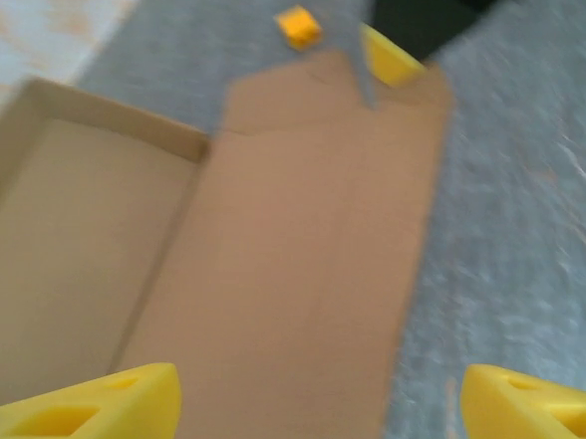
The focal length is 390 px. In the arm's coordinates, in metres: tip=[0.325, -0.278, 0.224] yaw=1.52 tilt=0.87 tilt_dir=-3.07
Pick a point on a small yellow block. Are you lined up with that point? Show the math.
Small yellow block: pixel (300, 27)
Going straight down, the gripper lands at: (366, 399)
Error right in the picture ≈ -0.047 m
Error up in the picture ≈ 0.372 m
Picture right, in the arm's axes = (cos(yaw), sin(yaw)) = (cos(1.52), sin(1.52)) = (0.051, 0.999)
Picture up, in the arm's axes = (-sin(yaw), cos(yaw)) = (-0.999, 0.051)
Move = error right × picture right + error up × picture up = -0.047 × (0.051, 0.999) + 0.372 × (-0.999, 0.051) = (-0.374, -0.028) m
New position = tip + move = (0.325, -0.278) + (-0.374, -0.028) = (-0.049, -0.306) m
Length of the move = √((-0.374)² + (-0.028)²) = 0.375 m
Lined up (within 0.02 m)? 0.375 ≥ 0.02, so no
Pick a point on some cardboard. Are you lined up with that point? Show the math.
Cardboard: pixel (98, 171)
Going straight down, the gripper lands at: (366, 399)
Error right in the picture ≈ -0.234 m
Error up in the picture ≈ 0.197 m
Picture right, in the arm's axes = (cos(yaw), sin(yaw)) = (cos(1.52), sin(1.52)) = (0.051, 0.999)
Picture up, in the arm's axes = (-sin(yaw), cos(yaw)) = (-0.999, 0.051)
Move = error right × picture right + error up × picture up = -0.234 × (0.051, 0.999) + 0.197 × (-0.999, 0.051) = (-0.209, -0.224) m
New position = tip + move = (0.325, -0.278) + (-0.209, -0.224) = (0.116, -0.502) m
Length of the move = √((-0.209)² + (-0.224)²) = 0.306 m
Lined up (within 0.02 m)? 0.306 ≥ 0.02, so no
